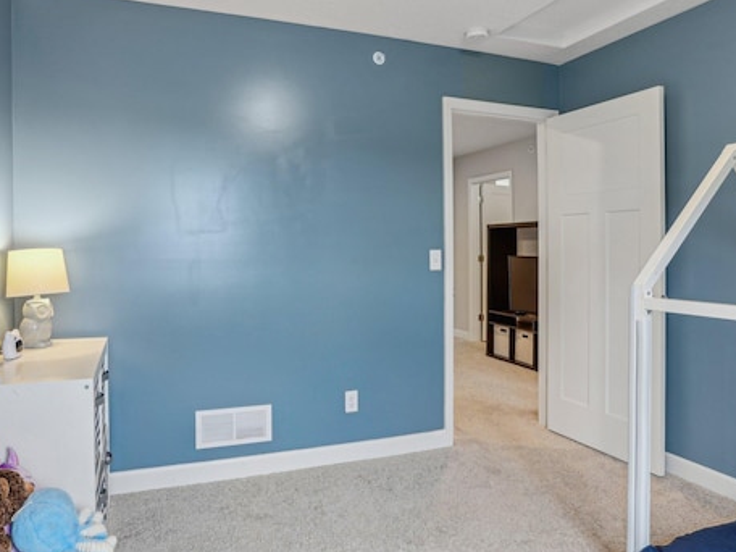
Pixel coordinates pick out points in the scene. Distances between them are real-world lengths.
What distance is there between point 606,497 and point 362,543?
1234 mm

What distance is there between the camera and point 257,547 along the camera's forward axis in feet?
6.75

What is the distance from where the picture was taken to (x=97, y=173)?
2338mm

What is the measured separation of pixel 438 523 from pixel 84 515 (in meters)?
1.44

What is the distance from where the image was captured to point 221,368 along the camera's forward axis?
2627 mm

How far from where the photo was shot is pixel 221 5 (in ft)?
8.06

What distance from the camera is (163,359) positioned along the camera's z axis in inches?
98.6

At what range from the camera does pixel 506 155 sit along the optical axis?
5.82 metres

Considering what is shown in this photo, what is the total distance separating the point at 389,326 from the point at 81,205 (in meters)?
1.76

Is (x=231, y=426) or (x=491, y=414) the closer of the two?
(x=231, y=426)

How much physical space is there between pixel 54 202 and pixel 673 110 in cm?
315

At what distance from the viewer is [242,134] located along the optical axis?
261 cm

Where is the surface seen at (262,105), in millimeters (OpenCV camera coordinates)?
(-565, -904, 2643)

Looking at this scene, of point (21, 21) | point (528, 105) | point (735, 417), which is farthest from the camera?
point (528, 105)

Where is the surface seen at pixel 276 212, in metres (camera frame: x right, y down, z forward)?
(-0.49, -0.34, 2.70)

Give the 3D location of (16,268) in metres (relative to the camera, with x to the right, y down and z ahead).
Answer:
(-1.45, -0.03, 1.99)

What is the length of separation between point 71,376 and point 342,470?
1599mm

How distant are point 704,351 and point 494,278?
10.4 ft

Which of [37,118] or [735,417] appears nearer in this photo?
[37,118]

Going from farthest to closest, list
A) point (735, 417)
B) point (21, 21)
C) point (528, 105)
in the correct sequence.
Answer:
1. point (528, 105)
2. point (735, 417)
3. point (21, 21)

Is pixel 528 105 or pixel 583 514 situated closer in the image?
pixel 583 514

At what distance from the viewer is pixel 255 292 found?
2683 mm

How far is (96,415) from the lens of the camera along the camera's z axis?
1.74 meters
